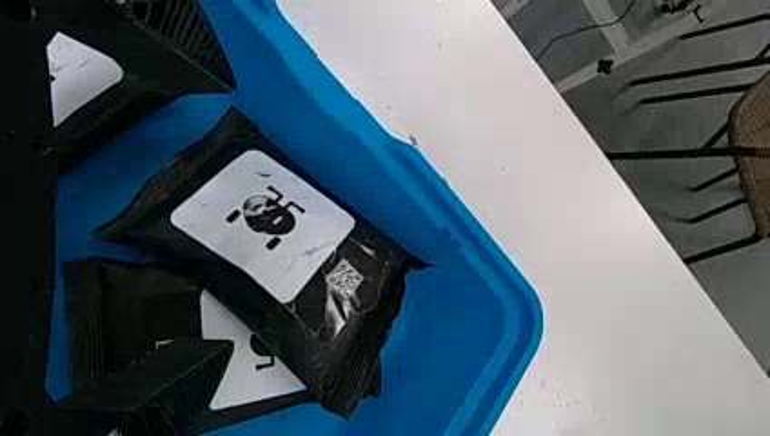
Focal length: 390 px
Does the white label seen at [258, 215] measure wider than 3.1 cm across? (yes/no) yes
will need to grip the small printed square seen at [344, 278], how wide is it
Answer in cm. It's about 1.3 cm across.
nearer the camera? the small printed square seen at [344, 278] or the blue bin The small printed square, by the look of it.
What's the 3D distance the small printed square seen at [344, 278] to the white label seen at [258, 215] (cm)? 4.8 cm or so.
